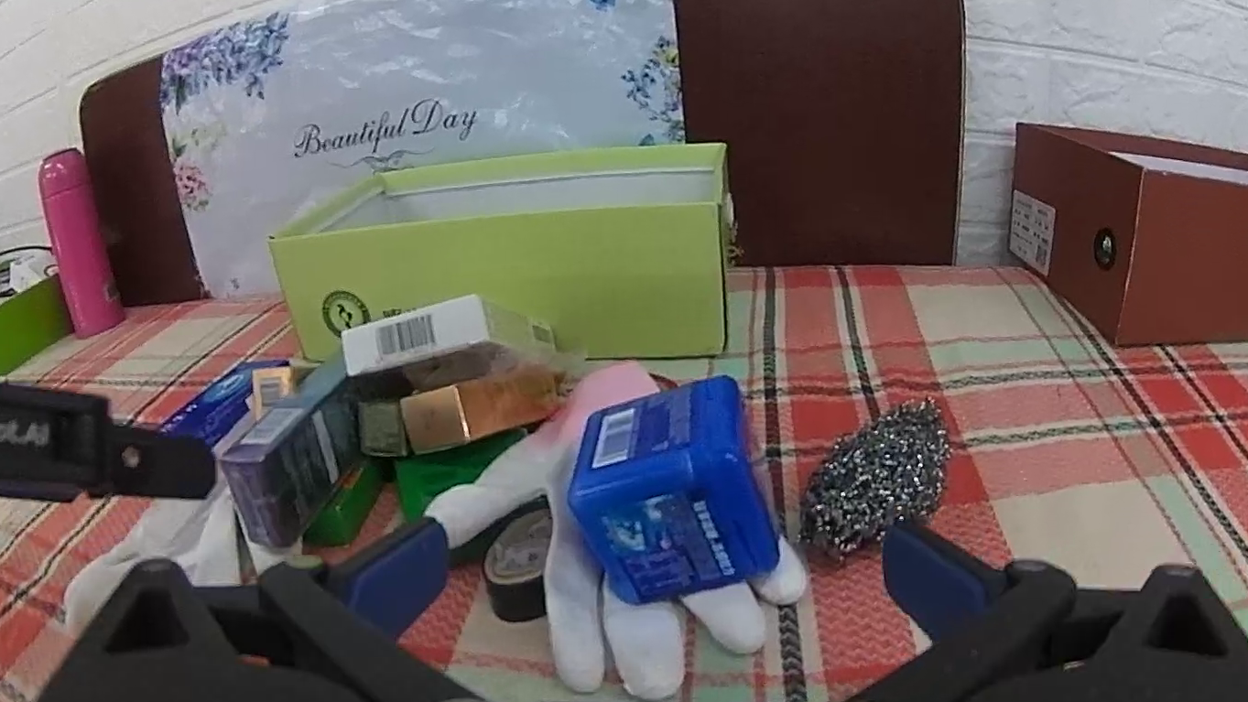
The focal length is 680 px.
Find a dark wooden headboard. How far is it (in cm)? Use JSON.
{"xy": [821, 59], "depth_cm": 44.8}
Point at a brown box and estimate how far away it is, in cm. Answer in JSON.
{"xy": [1166, 241], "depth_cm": 31.3}
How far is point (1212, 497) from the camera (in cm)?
23.4
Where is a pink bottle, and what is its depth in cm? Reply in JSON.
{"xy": [89, 286], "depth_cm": 51.7}
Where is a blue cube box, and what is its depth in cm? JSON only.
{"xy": [668, 505], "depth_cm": 20.2}
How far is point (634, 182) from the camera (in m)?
0.488
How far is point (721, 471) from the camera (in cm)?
19.7
